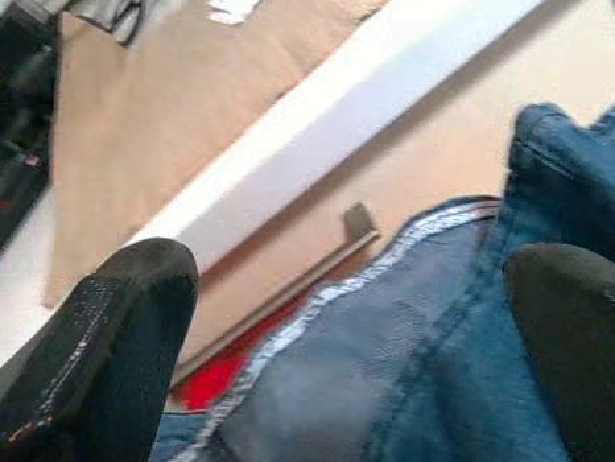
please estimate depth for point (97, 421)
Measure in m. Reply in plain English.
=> Relative to the camera, point (97, 421) sits at a depth of 0.064 metres.
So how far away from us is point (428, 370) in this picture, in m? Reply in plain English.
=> The distance between the lens and point (428, 370) is 0.132 metres.
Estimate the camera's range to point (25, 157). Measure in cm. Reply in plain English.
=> From the lens, point (25, 157) is about 54.4 centimetres away.
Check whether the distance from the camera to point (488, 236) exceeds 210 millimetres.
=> no
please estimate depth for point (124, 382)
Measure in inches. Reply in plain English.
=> Measured from the camera, point (124, 382) is 2.8 inches away.
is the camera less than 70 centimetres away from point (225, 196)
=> yes
